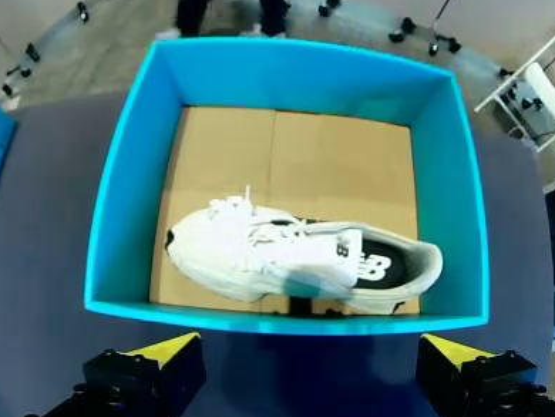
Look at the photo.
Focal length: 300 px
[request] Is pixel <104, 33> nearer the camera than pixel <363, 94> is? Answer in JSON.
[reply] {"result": false}
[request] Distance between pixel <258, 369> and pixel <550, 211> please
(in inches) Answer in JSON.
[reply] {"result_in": 56.1}
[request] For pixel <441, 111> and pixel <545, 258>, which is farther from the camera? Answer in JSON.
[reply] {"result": "pixel <545, 258>"}
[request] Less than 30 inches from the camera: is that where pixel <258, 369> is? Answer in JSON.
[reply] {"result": true}
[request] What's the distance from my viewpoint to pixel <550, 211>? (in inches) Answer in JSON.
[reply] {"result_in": 37.5}
